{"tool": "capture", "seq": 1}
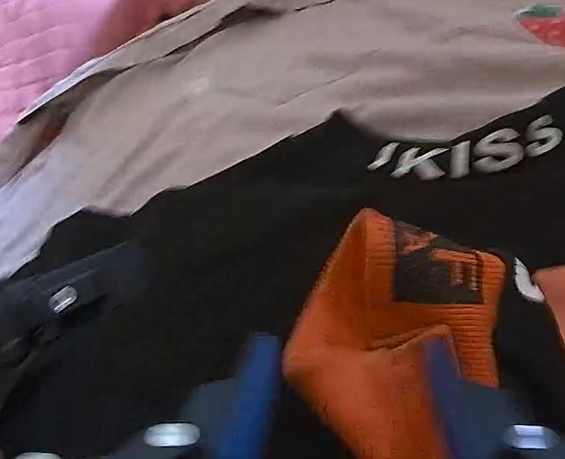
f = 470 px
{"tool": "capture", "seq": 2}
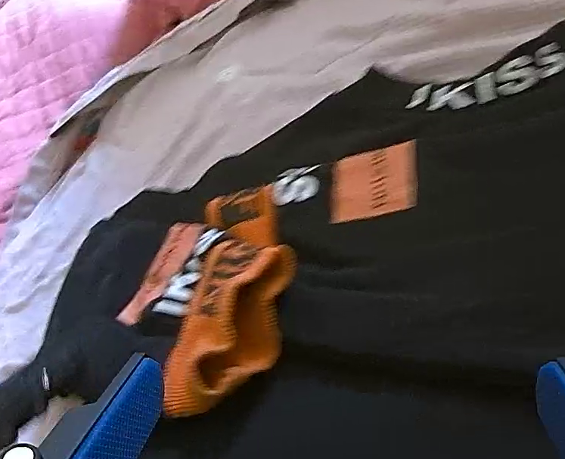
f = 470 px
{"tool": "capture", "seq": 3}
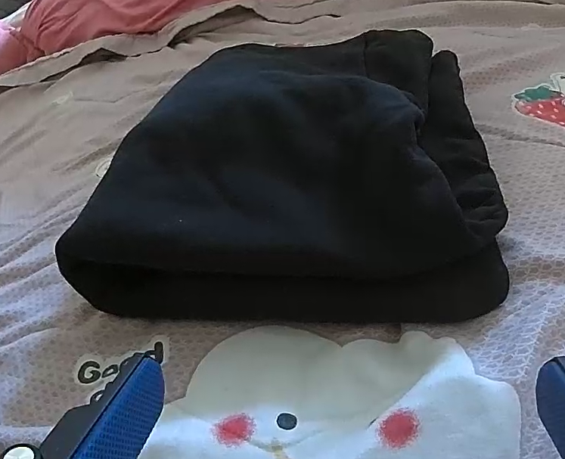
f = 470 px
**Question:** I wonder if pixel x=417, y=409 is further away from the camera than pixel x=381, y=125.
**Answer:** no

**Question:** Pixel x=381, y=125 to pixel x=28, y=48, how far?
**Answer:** 908 mm

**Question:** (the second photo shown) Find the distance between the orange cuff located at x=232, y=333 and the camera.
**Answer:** 204 mm

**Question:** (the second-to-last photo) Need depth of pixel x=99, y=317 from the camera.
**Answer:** 283 mm

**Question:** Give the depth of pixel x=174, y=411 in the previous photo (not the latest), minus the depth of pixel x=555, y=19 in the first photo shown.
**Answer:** -34 mm

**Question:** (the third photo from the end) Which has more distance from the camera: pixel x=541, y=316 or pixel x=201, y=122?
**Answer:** pixel x=201, y=122

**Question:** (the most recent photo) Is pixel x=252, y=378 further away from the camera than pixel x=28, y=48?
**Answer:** no

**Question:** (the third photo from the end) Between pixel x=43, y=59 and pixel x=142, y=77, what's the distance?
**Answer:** 279 mm

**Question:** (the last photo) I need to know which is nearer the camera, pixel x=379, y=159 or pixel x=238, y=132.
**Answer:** pixel x=379, y=159

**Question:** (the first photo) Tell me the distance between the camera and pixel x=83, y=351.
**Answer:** 236 mm

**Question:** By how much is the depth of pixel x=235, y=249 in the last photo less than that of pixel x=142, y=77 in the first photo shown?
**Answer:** 305 mm

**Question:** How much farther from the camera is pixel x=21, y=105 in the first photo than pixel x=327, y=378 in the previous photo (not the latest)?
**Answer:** 429 mm

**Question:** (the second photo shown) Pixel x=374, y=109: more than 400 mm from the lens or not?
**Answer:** no

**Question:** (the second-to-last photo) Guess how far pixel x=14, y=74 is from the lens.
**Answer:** 668 mm

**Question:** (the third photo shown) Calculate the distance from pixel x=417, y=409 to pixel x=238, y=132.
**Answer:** 151 mm

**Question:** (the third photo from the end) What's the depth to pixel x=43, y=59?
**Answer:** 631 mm

